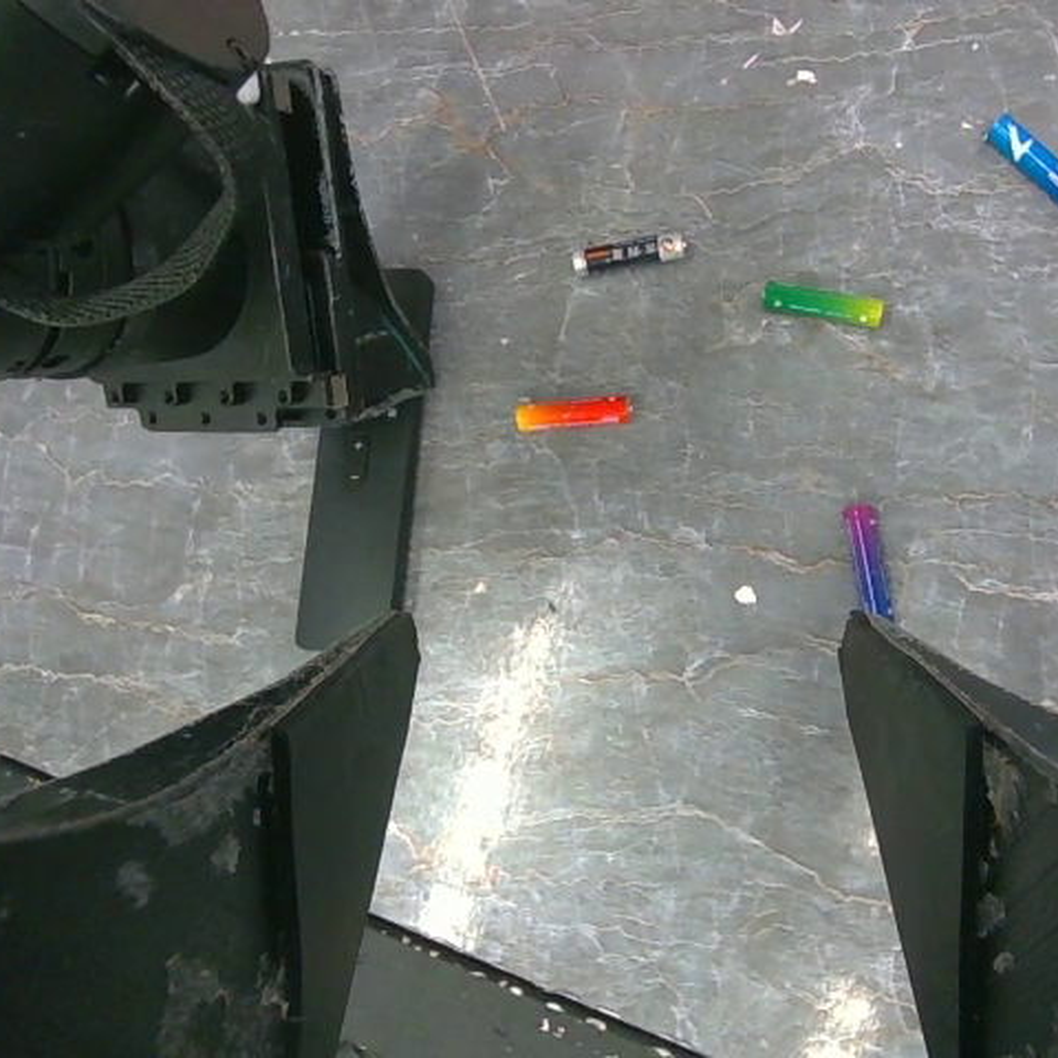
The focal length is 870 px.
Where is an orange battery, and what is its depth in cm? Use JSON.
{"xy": [600, 408], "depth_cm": 31.5}
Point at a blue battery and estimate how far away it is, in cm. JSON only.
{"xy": [1006, 133], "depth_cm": 30.5}
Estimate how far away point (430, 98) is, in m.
0.36
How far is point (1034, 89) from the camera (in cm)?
31.5
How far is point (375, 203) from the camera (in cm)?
35.8
